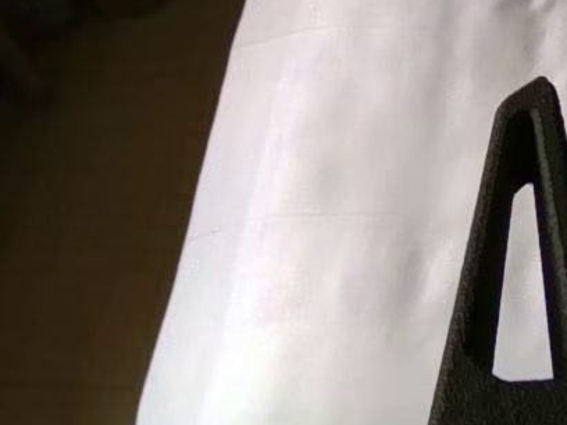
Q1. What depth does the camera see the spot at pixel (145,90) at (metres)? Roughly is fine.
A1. 1.5 m

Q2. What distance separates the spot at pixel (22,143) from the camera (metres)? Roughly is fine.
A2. 1.5 m

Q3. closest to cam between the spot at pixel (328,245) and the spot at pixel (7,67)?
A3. the spot at pixel (328,245)

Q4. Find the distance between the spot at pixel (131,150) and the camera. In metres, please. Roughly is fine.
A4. 1.4 m

